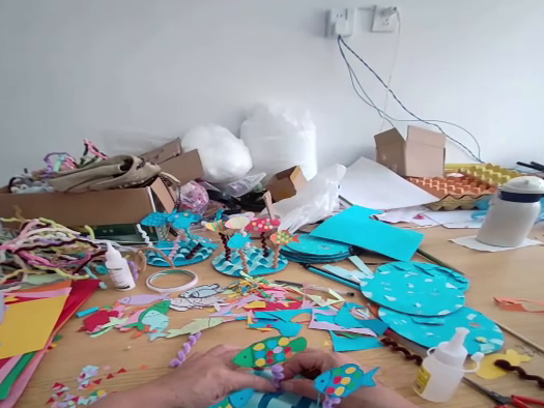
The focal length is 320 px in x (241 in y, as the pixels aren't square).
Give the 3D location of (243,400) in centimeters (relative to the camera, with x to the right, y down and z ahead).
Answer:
(-2.0, 18.9, 20.2)

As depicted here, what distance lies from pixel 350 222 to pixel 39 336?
26.00 inches

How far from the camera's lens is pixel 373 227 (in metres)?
0.760

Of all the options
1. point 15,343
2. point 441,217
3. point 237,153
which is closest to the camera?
point 15,343

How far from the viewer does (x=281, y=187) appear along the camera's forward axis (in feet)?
3.218

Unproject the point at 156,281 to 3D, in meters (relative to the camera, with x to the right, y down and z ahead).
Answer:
(-0.207, 0.181, 0.542)

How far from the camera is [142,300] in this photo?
48.0cm

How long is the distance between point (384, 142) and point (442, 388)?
1149mm

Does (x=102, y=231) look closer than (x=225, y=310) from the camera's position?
No

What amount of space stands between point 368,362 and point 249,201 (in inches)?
32.67

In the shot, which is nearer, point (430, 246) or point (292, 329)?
point (292, 329)

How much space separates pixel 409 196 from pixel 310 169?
1.099 feet

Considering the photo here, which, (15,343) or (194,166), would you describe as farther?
(194,166)

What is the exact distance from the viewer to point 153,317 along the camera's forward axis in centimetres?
43.0

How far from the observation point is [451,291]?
19.57 inches

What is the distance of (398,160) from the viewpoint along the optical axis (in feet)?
4.074

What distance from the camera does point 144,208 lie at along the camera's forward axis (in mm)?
683

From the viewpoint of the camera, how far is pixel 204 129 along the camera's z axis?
3.734 feet

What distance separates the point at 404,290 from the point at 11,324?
1.930 feet

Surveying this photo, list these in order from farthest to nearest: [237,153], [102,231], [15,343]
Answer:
[237,153] > [102,231] > [15,343]

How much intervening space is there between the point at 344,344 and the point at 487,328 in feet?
0.644

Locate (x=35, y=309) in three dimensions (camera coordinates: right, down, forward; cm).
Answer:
(-35.8, 20.5, 43.3)

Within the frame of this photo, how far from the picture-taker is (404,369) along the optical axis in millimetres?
334
